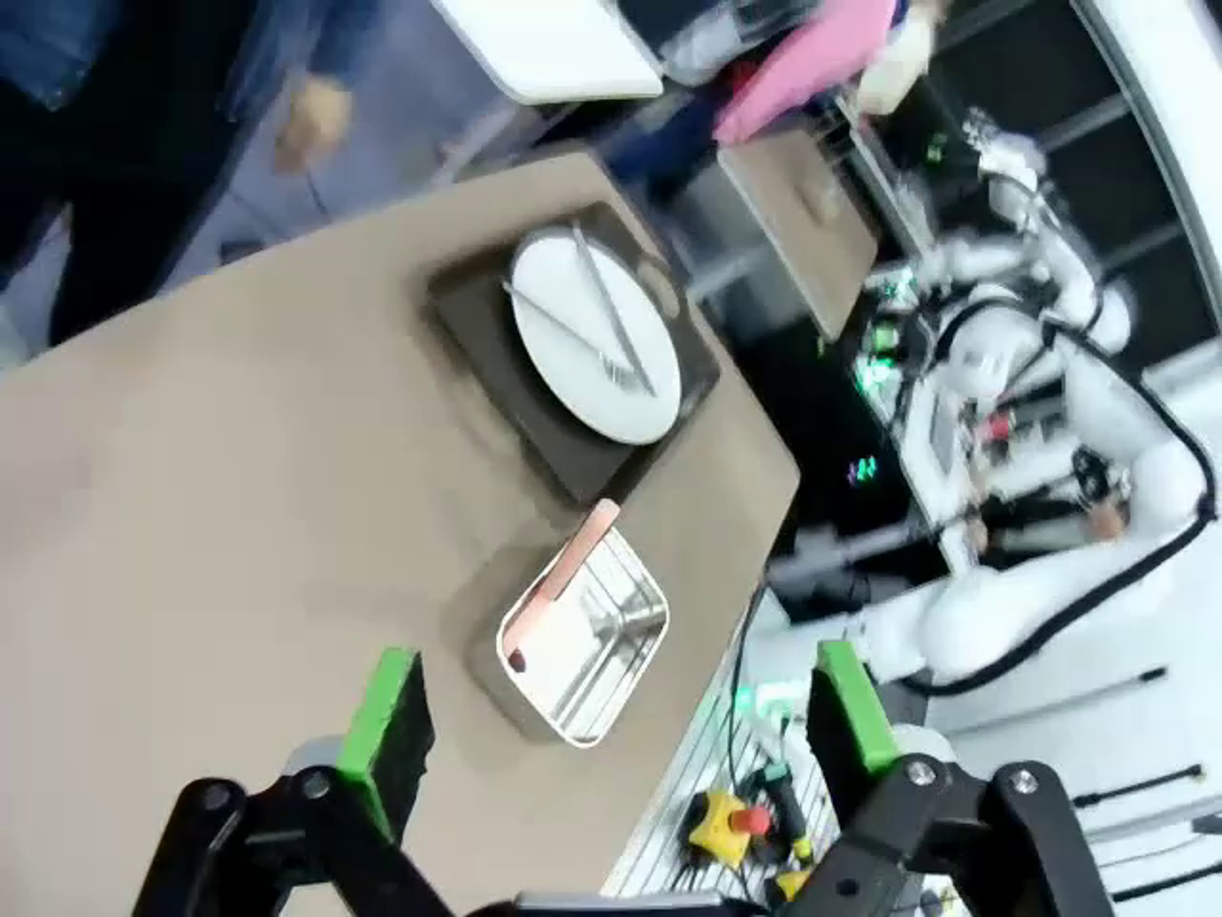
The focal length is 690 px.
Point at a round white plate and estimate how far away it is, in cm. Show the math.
Pixel: (548, 276)
Edges: (542, 231), (647, 441)
Size in pixels = √((647 − 542)² + (441 − 231)²) = 235 px
Physical size ≈ 26.6 cm
Depth = focal length × physical size / size in pixels = 690 × 26.6 / 235 = 78.1 cm
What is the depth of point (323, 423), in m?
0.505
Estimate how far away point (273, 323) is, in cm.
49.8
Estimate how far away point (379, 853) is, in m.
0.091
